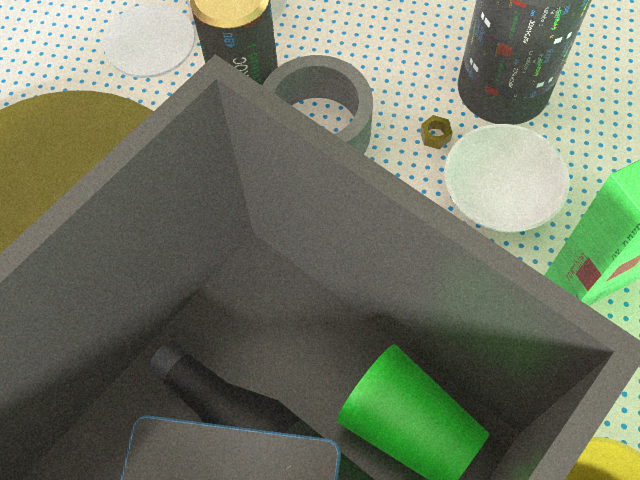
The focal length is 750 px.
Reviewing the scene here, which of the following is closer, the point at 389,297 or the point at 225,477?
the point at 225,477

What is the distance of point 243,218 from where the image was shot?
0.614 m

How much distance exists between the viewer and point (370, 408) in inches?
20.45

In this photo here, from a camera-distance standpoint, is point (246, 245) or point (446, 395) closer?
point (446, 395)

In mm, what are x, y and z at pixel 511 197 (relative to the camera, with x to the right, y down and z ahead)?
(169, -38, 658)

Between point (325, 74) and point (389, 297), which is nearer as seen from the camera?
point (389, 297)

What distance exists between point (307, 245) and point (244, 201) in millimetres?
64

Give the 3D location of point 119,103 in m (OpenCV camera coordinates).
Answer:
(-0.187, -0.128, 0.697)

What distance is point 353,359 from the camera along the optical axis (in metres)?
0.601

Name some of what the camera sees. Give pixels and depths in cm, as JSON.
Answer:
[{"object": "cup", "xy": [412, 418], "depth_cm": 51.4}, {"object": "can", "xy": [238, 34], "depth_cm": 61.0}]

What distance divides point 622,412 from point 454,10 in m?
0.418

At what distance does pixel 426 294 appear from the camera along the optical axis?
1.602ft

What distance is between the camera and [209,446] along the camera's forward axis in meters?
0.511

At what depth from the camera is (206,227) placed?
1.861 feet

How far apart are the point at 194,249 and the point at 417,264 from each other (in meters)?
0.193

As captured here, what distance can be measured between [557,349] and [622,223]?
110mm

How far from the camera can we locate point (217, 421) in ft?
1.748

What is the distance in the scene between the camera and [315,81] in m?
0.690
